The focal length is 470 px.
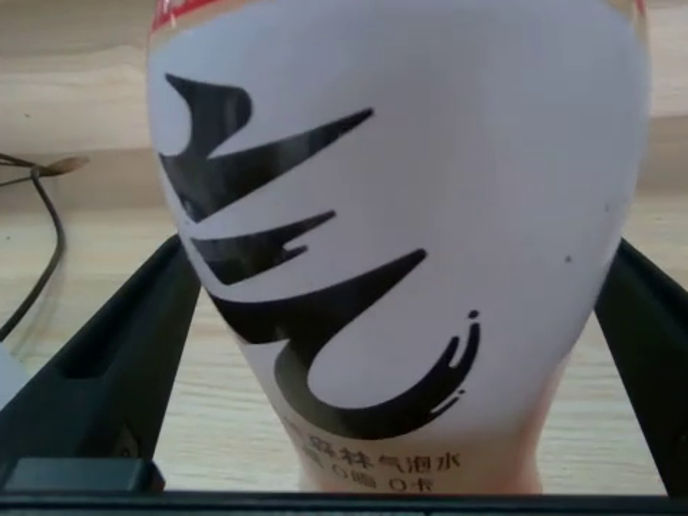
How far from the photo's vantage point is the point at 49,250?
1.169ft

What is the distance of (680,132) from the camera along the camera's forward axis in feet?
1.147

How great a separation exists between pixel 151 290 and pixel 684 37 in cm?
41.7

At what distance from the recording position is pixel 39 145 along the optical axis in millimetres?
526

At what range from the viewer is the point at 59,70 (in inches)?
18.41

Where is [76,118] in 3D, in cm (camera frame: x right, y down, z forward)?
(-28.1, -14.7, 49.7)

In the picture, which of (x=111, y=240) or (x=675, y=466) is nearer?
(x=675, y=466)

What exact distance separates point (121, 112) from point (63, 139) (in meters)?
0.086

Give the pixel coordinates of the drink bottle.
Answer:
(403,215)

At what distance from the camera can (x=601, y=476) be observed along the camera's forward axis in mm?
164

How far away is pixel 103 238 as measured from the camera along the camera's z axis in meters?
0.358

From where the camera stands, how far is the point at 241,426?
0.667ft

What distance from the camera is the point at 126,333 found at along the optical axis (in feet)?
0.284

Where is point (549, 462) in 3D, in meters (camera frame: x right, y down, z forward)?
(0.077, 0.076, 0.170)

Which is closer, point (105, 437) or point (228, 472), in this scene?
point (105, 437)

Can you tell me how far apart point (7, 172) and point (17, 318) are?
29.1cm

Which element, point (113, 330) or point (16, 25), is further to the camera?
point (16, 25)
